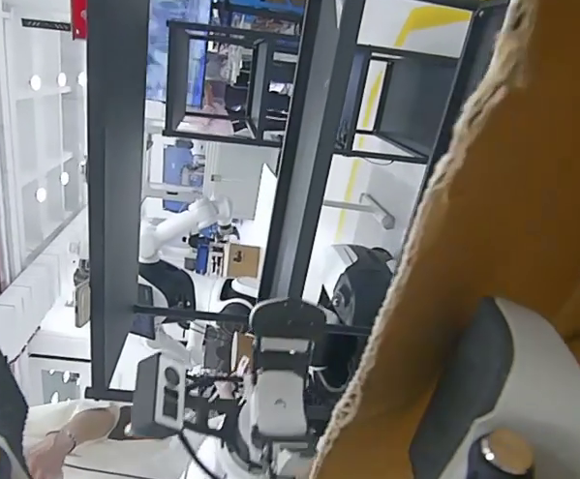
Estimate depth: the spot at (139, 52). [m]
about 0.80 m

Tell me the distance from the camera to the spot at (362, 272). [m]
about 1.67 m

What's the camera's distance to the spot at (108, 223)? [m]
about 0.70 m

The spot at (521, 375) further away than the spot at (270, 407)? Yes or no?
no

